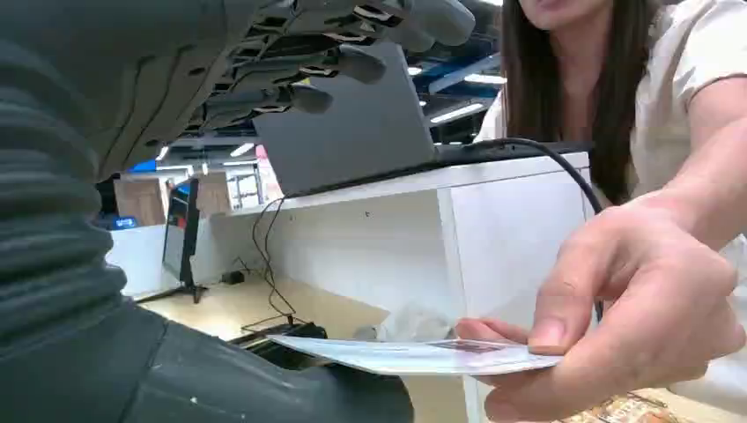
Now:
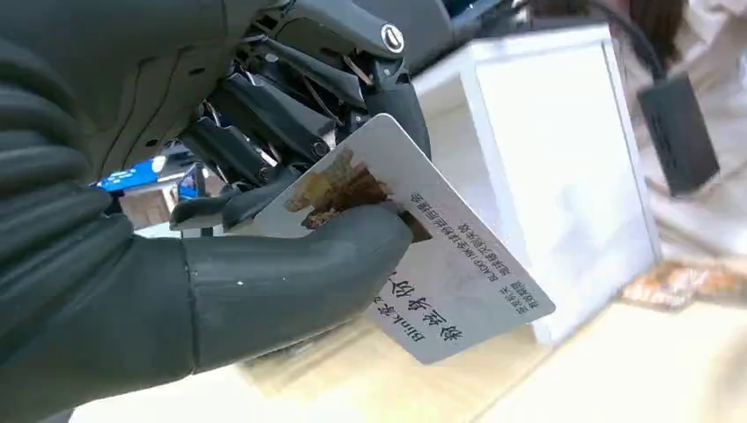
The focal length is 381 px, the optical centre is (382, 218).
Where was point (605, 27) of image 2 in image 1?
[583, 157]
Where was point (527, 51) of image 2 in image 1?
[503, 176]
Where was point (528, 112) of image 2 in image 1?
[495, 233]
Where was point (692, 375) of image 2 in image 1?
out of view
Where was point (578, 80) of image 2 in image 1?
[549, 204]
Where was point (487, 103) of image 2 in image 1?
[456, 224]
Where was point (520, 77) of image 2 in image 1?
[492, 199]
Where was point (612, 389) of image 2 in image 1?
out of view
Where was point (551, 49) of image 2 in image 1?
[526, 175]
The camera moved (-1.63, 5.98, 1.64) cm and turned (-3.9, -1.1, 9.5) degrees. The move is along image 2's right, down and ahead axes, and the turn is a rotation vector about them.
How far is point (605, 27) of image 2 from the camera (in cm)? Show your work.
In image 1: (583, 157)
Lens distortion: small
Corrected for the turn = (583, 157) rotated by (3.9, 1.1, -9.5) degrees = (580, 95)
Shift in y = 95 - 27 = 68 px
Pixels from centre = 95 - 218 = -123 px
Depth = (focal length × move down - pixels from centre × move ahead) / shift = (381 × 5.98 - (-123) × 1.64) / 68 = (2278.38 - (-201.72)) / 68 = 2480.1 / 68 = 36.5 cm
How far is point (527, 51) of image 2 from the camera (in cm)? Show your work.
In image 1: (503, 176)
Lens distortion: small
Corrected for the turn = (503, 176) rotated by (3.9, 1.1, -9.5) degrees = (502, 129)
Shift in y = 129 - 51 = 78 px
Pixels from centre = 129 - 218 = -89 px
Depth = (focal length × move down - pixels from centre × move ahead) / shift = (381 × 5.98 - (-89) × 1.64) / 78 = (2278.38 - (-145.96)) / 78 = 2424.34 / 78 = 31.1 cm
